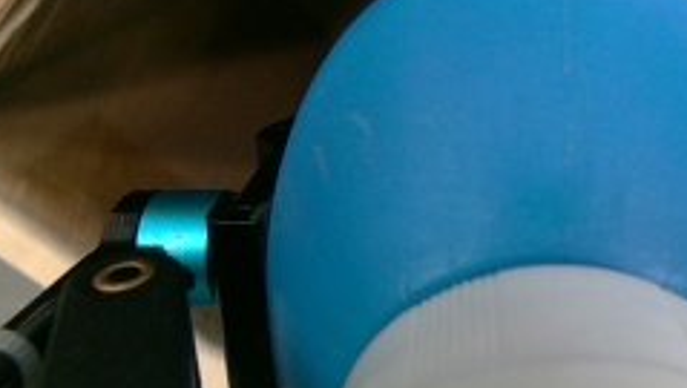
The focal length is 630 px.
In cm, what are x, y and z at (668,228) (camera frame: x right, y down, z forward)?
(3.6, 0.4, 6.5)

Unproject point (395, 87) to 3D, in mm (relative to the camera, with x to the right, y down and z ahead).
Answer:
(6, -13, 73)

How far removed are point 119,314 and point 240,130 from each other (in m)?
0.089

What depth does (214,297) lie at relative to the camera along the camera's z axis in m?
0.089

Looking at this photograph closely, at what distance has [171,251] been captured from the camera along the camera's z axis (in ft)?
0.284

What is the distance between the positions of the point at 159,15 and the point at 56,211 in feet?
0.283

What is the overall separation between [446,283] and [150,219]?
0.043m

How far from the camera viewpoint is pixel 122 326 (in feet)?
0.229

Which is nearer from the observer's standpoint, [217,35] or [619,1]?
[619,1]

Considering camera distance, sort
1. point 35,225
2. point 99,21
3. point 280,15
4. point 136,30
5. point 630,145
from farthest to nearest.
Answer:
1. point 280,15
2. point 136,30
3. point 99,21
4. point 35,225
5. point 630,145

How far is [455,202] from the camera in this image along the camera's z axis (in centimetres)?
6.8

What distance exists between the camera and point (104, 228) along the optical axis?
0.087 meters

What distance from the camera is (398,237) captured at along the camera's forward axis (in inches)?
2.76

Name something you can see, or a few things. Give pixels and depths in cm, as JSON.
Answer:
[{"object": "bottle", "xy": [533, 176], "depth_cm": 6.6}]

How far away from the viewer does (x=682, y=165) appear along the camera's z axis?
66 millimetres

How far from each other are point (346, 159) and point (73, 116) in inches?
2.54

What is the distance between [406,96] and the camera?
7.2 centimetres

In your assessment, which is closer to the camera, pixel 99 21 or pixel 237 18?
pixel 99 21
